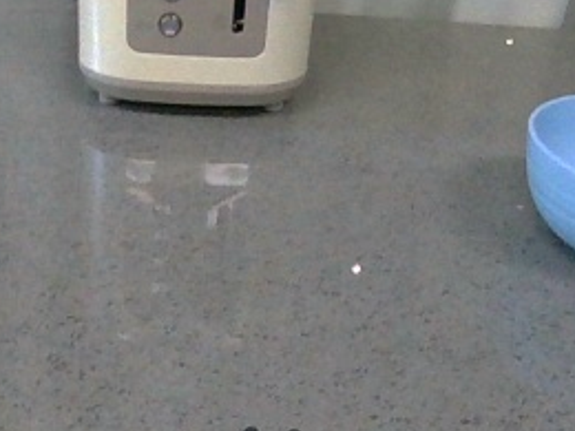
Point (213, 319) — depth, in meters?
Somewhere near 0.380 m.
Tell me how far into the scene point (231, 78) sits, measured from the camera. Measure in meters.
0.553 m or so.
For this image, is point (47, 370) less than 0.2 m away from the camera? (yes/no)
no
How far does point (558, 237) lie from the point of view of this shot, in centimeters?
It's 47.8 cm away.
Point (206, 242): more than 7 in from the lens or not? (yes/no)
yes
